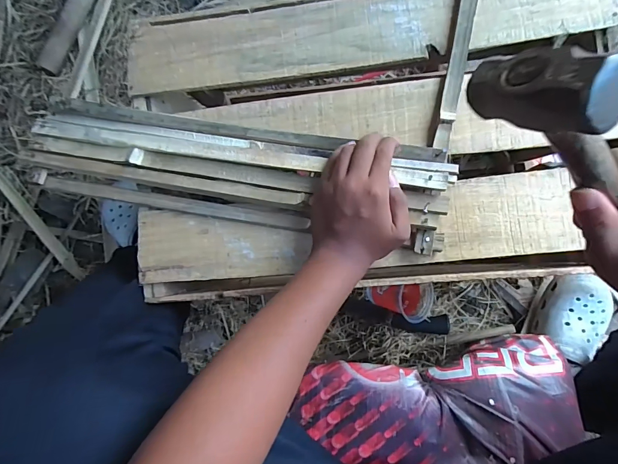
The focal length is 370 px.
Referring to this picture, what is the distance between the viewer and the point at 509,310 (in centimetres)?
69.1

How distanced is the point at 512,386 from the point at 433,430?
117 millimetres

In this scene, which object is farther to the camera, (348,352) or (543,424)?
(348,352)

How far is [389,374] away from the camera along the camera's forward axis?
48.3 centimetres

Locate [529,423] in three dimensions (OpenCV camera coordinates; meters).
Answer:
(0.277, 0.241, 0.440)

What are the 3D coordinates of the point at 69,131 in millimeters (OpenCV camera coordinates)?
(-303, -128, 493)

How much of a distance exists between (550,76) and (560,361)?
46.1 centimetres

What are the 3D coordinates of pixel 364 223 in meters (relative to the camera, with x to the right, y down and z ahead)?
(0.058, -0.008, 0.369)

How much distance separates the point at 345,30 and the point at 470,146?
208 millimetres

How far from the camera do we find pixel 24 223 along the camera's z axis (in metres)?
0.89

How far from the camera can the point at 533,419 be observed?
441 mm

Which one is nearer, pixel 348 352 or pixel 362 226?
pixel 362 226

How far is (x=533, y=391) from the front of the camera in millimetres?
454

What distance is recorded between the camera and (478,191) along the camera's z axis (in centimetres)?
40.6

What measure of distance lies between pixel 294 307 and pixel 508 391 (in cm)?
32.7

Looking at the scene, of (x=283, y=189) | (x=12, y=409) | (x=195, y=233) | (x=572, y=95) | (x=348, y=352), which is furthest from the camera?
(x=348, y=352)

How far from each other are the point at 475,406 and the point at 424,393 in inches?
2.58

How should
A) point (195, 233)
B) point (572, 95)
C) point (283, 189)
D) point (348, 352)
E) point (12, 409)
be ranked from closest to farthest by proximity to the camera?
point (572, 95), point (12, 409), point (283, 189), point (195, 233), point (348, 352)

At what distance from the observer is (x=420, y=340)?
25.95 inches

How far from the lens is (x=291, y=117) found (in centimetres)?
44.9

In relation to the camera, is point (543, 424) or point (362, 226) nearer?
point (362, 226)

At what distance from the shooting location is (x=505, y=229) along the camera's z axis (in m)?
0.40

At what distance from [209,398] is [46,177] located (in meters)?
0.39
